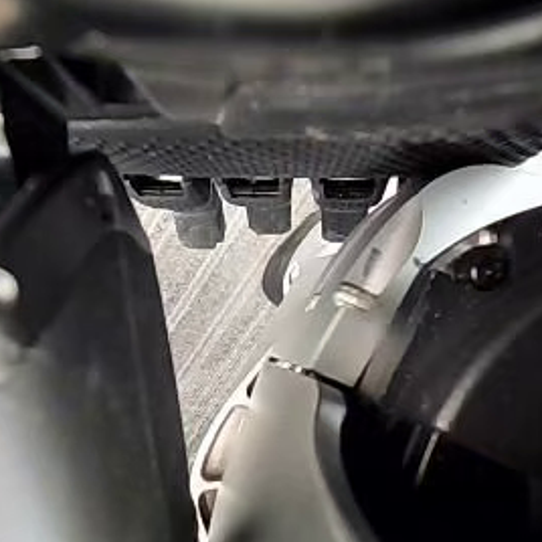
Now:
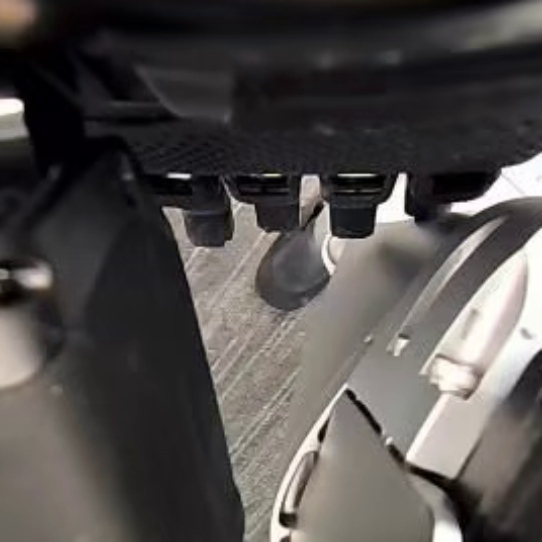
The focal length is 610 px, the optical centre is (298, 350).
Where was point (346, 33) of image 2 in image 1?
on the gripper
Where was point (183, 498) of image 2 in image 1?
on the gripper
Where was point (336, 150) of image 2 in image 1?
on the gripper
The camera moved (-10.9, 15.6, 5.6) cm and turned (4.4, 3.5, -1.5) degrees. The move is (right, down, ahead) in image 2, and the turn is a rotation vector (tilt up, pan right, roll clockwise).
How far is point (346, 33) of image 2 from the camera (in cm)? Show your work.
In image 1: it moves with the camera, so can't triangulate
Depth by eye ≈ 4.7 cm
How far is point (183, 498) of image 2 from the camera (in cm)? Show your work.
In image 1: it moves with the camera, so can't triangulate
Depth by eye ≈ 6.1 cm
